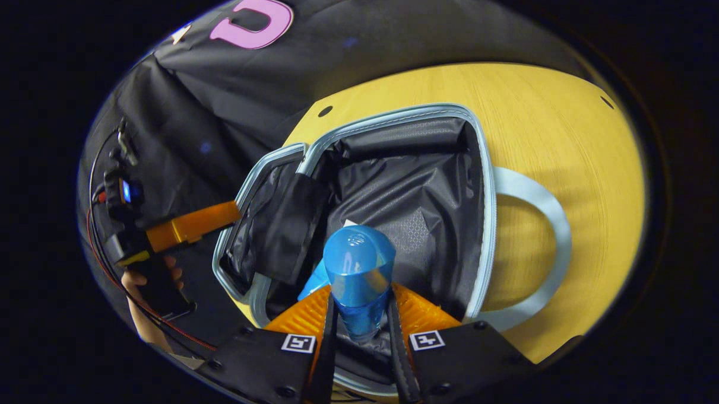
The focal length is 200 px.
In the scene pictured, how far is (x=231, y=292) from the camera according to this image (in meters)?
0.238

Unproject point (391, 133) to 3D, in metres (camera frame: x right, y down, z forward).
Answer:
(0.044, -0.108, 0.246)

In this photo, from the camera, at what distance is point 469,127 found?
17.0 cm

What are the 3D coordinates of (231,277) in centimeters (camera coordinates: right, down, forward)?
(-22.9, 15.2, 26.1)

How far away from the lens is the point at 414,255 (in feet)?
0.690

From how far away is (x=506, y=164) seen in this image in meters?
0.200

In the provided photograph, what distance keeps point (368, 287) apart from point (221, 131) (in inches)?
37.19

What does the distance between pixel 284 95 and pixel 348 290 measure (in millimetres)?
775

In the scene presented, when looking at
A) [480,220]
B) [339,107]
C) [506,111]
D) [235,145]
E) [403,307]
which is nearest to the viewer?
[403,307]

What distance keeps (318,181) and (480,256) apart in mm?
254

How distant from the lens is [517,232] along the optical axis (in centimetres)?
16.1

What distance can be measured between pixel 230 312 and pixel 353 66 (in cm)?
153.5

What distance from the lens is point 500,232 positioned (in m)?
0.174

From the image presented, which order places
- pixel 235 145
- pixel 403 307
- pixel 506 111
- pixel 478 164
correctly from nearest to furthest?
pixel 403 307 < pixel 478 164 < pixel 506 111 < pixel 235 145

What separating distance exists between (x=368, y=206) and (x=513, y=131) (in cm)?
27.1

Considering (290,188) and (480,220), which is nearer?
(480,220)

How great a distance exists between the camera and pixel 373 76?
0.485 m

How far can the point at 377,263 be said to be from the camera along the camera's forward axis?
0.273ft

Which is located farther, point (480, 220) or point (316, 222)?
point (316, 222)

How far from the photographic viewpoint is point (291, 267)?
24.6 cm

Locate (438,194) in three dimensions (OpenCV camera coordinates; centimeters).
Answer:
(9.7, -1.0, 22.1)

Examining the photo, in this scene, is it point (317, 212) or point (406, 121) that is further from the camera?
point (317, 212)

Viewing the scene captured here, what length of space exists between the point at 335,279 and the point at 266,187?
0.388 m
